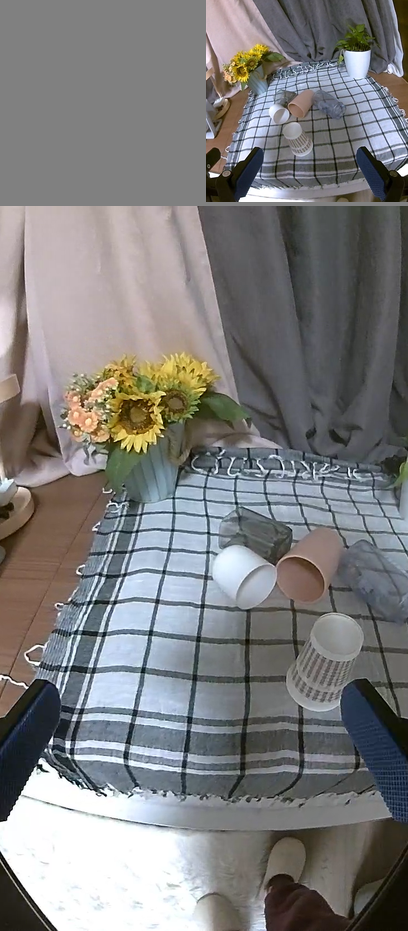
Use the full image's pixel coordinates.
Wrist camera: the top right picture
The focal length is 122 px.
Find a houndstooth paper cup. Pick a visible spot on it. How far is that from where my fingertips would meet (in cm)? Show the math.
Where the fingertips would meet: pixel (310, 147), depth ≈ 12.9 cm
Houndstooth paper cup: pixel (298, 140), depth ≈ 31.5 cm
Forward = object depth − fingertip depth = 31.5 − 12.9 = 18.6 cm
Right of the fingertips ≈ -3.1 cm
Down from the fingertips ≈ 3.2 cm
Total distance = √(forward² + right² + down²) = √(18.6² + (-3.1)² + 3.2²) = 19.1 cm
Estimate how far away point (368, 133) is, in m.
0.359
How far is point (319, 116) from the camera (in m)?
0.455
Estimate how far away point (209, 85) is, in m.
0.744
